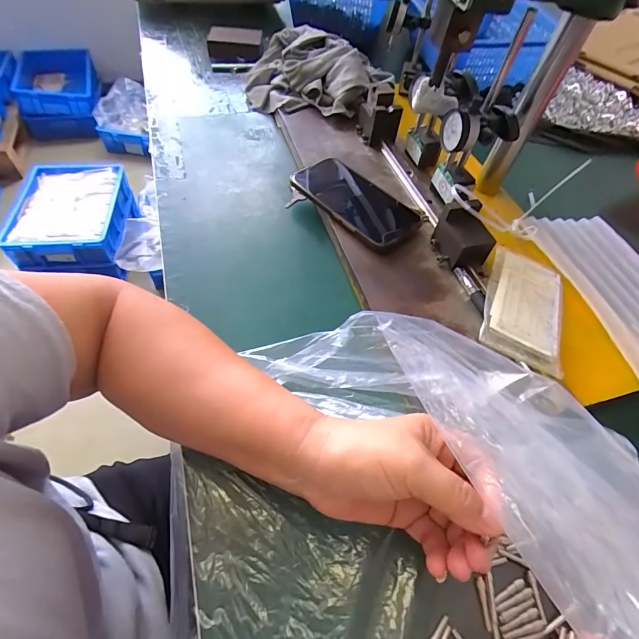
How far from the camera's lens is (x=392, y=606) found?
0.825 feet

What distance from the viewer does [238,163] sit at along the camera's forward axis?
0.543 metres

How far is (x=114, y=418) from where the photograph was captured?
107.2cm

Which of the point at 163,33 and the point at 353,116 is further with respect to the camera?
the point at 163,33

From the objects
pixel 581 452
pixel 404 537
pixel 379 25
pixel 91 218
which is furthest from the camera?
pixel 91 218

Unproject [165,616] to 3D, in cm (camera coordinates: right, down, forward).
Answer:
(-14.9, 28.7, 36.9)

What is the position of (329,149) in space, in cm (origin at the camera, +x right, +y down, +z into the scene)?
(1.4, -23.4, 52.7)

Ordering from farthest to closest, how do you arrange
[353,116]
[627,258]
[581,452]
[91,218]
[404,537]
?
1. [91,218]
2. [353,116]
3. [627,258]
4. [404,537]
5. [581,452]

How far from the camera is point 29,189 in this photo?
137.4cm

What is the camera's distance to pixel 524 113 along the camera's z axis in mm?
419

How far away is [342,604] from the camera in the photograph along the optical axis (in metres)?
0.247

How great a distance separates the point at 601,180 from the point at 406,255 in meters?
0.400

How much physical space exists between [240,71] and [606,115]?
0.643 m

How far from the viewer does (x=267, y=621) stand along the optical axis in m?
0.241

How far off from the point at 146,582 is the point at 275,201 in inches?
17.39

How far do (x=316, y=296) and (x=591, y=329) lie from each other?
276 millimetres

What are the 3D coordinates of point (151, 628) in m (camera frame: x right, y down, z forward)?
(-0.155, 0.284, 0.352)

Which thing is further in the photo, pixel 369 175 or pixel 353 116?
pixel 353 116

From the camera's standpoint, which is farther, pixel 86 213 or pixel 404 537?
pixel 86 213

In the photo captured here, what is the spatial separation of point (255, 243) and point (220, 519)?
0.292 meters

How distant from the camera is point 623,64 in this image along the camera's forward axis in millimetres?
677

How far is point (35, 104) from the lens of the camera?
1894 mm

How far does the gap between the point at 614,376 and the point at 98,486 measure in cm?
56.4
